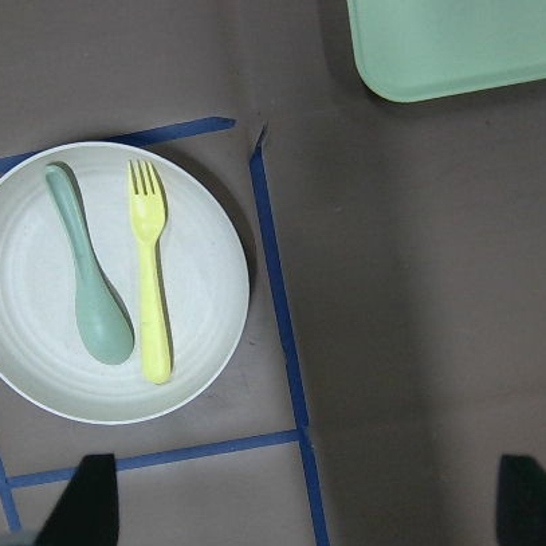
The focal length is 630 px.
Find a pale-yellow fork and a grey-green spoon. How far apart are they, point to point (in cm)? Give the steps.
Pale-yellow fork: at (150, 281), depth ~ 44.2 cm
Grey-green spoon: at (89, 281), depth ~ 44.5 cm
Difference in the image plane ~ 4.4 cm
Depth difference = 44.5 - 44.2 = 0.3 cm
Straight-line distance = sqrt(difference in the image plane**2 + depth difference**2) = sqrt(4.4**2 + 0.3**2) = 4.4 cm
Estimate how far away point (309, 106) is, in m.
0.428
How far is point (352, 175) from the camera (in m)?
0.439
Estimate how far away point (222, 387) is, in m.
0.475
